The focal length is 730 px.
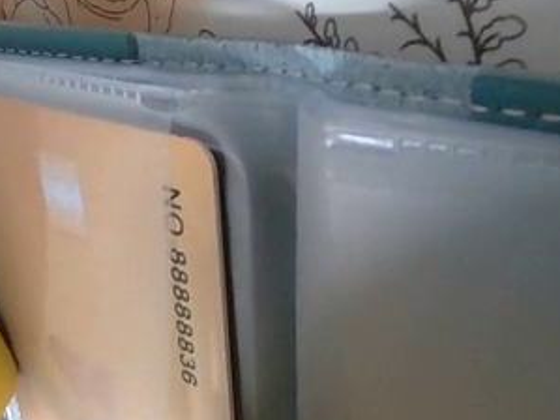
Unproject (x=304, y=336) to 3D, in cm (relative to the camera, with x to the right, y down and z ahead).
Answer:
(0.2, 1.3, 7.4)

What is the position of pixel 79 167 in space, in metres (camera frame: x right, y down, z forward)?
(-0.025, -0.005, 0.089)

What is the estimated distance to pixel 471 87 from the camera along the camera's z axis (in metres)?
0.063

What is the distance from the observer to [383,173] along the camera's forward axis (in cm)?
6.3

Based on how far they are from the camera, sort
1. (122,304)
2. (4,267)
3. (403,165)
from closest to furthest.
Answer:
(403,165) → (122,304) → (4,267)

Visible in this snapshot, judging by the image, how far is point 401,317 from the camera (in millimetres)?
66

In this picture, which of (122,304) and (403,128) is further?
(122,304)

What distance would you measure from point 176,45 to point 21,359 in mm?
62

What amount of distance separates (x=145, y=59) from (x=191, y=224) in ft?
0.074

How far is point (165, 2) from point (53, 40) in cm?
2.1

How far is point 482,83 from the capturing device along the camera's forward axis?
0.203ft

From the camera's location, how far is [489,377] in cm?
6.3

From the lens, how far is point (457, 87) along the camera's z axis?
0.063m

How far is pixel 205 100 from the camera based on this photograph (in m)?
0.074

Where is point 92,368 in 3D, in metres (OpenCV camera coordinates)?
(-0.026, 0.022, 0.100)

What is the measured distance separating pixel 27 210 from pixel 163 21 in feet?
0.111

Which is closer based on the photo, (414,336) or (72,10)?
(414,336)

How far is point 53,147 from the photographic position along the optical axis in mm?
92

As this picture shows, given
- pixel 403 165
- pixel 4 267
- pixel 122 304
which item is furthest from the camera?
pixel 4 267

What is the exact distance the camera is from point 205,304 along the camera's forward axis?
0.080 metres

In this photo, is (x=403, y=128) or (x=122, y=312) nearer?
(x=403, y=128)

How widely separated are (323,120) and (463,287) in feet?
0.063
